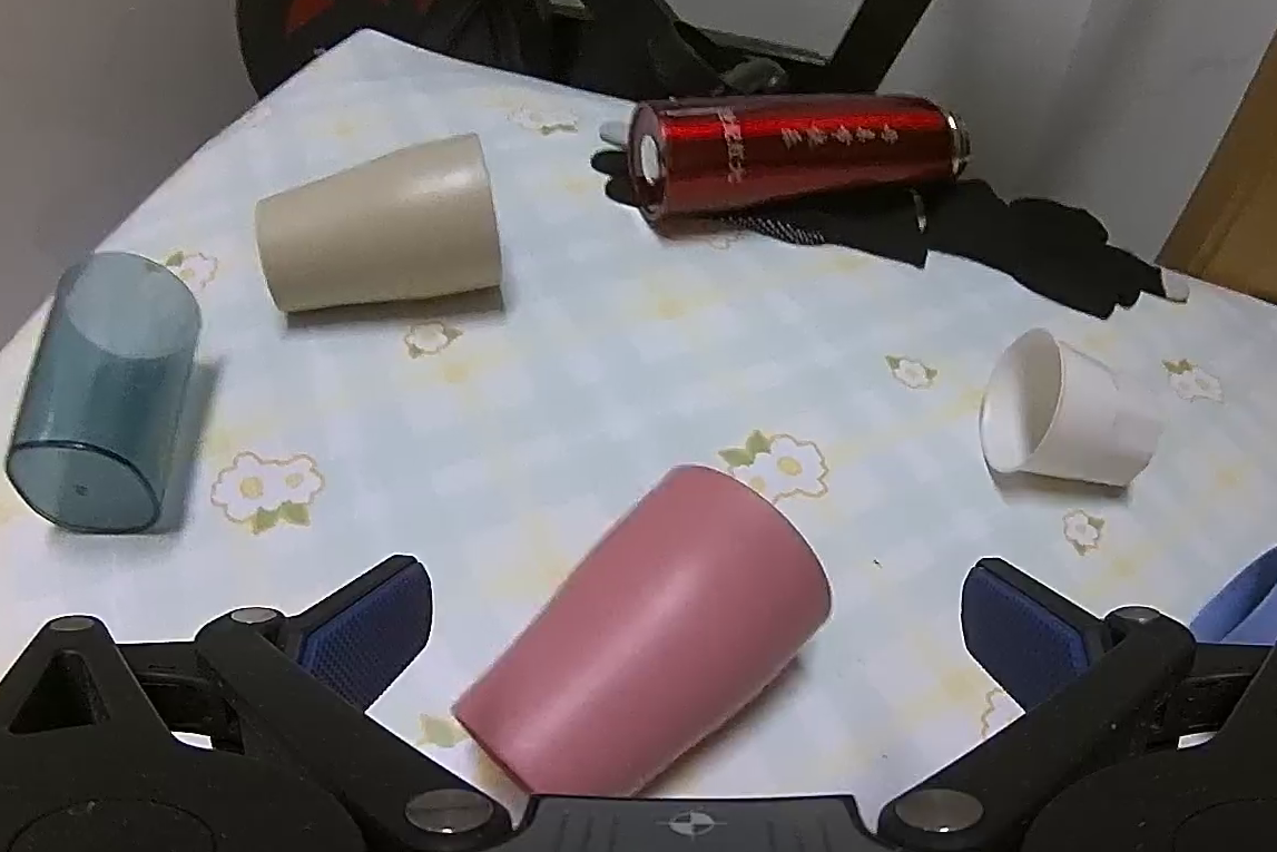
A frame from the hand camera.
Query: Hit the beige cup seen at (382, 229) from its right side, as seen in the image: would it move toward the picture's middle?
[1] no [2] yes
Result: 1
Query: A person stands opposite the camera, facing it. Is 'reach right from the blue cup seen at (1267, 603)' the right advice for getting the beige cup seen at (382, 229)?
[1] yes [2] no
Result: 1
Query: If the image were flipped horizontally, which would be further left, the blue cup seen at (1267, 603) or the pink cup seen at (655, 675)?
[1] the pink cup [2] the blue cup
Result: 2
Query: If a cursor moved straight across the picture from left to right, would it pass the pink cup seen at (655, 675) before the white cup seen at (1067, 424)?
[1] yes [2] no
Result: 1
Query: Which would survive longer if the image were gradually cropped from the left: the white cup seen at (1067, 424) or the red flask?
[1] the white cup [2] the red flask
Result: 1
